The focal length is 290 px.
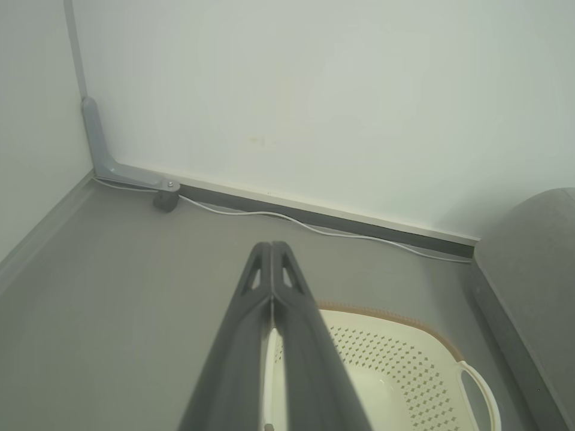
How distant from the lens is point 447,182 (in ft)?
2.52

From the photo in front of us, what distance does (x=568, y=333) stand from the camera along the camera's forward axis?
1.525 ft

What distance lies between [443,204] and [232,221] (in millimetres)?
581

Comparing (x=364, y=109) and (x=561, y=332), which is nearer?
(x=561, y=332)

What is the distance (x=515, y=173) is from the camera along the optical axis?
2.426ft

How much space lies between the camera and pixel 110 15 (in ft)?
1.82

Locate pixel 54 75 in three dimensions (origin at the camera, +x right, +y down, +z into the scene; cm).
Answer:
(-43.7, -26.5, 52.7)

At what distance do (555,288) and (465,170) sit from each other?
0.34 m

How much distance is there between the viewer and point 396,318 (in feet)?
1.55

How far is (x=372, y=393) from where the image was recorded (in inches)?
20.36

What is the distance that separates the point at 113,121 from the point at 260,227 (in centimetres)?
45.2

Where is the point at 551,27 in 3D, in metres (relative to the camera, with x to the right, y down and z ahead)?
(0.491, -0.350, 0.537)

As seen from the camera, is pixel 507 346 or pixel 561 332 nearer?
pixel 561 332

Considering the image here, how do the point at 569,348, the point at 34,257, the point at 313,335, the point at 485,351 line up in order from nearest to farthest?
1. the point at 313,335
2. the point at 569,348
3. the point at 34,257
4. the point at 485,351

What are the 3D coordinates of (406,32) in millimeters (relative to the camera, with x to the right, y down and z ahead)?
(226, -345, 562)

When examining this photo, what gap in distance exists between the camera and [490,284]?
2.149 ft

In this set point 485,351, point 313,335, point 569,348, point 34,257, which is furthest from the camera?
point 485,351

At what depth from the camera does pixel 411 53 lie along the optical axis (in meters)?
0.58

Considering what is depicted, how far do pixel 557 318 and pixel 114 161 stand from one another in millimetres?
993

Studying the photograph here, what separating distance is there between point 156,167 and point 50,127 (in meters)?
0.27

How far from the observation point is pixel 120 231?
0.68 metres

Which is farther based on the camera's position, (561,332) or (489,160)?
(489,160)

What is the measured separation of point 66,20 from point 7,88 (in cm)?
19.9
